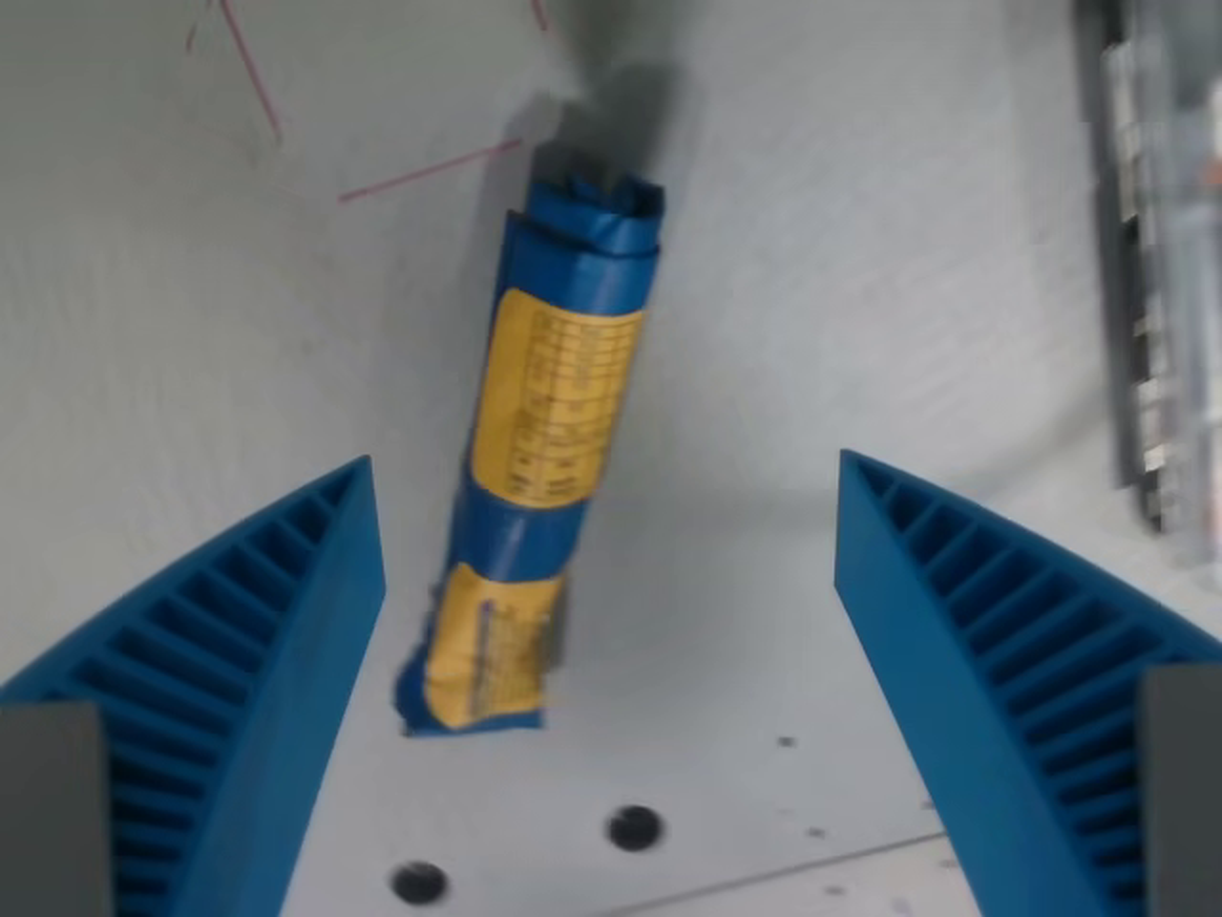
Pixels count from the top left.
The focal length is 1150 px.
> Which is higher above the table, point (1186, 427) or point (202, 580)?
point (202, 580)
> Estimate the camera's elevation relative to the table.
27.2 cm
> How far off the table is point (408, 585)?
0.0 cm
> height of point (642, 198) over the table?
1.9 cm
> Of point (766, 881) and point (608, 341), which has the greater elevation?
point (608, 341)
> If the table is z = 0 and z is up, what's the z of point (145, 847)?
20.1 cm
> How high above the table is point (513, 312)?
2.9 cm
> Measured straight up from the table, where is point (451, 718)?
3.0 cm
